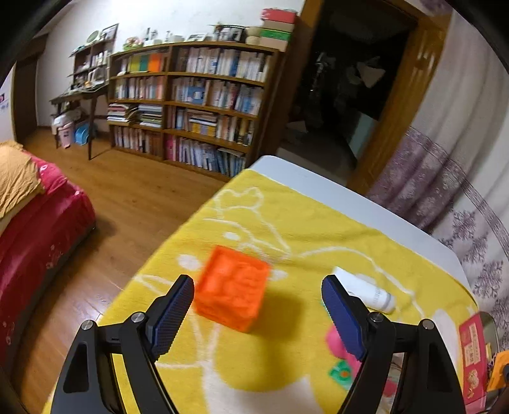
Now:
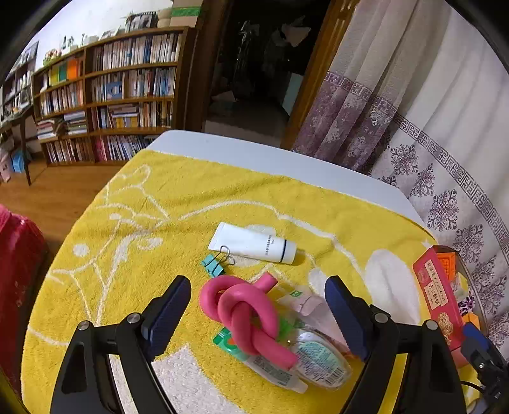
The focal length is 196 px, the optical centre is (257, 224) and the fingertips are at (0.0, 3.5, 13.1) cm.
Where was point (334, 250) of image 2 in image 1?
[411, 305]
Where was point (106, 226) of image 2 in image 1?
[222, 244]
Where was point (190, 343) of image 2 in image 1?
[309, 374]
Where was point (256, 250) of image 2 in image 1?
[366, 297]
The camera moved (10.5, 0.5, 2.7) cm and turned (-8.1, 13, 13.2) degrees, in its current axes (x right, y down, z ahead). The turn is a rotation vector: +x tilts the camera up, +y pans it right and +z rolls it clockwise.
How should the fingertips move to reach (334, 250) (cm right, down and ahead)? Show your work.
Match in image 1: (411, 305)
Lens distortion: too large to triangulate
Estimated depth ≈ 27.0 cm
Right of the camera ≈ 11.3 cm
Down from the camera ≈ 3.9 cm
Offset = (right, down, depth) − fingertips = (11.3, 3.9, 27.0) − (0.0, 3.5, 13.1) = (11.3, 0.4, 13.9) cm
Would the fingertips close on that exact spot? no
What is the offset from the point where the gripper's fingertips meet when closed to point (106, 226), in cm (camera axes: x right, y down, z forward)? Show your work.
Match in image 1: (222, 244)
Lens distortion: too large to triangulate
Estimated depth ≈ 19.8 cm
Right of the camera ≈ -19.7 cm
Down from the camera ≈ 0.3 cm
Offset = (right, down, depth) − fingertips = (-19.7, 0.3, 19.8) − (0.0, 3.5, 13.1) = (-19.7, -3.2, 6.7) cm
Would the fingertips close on that exact spot? no
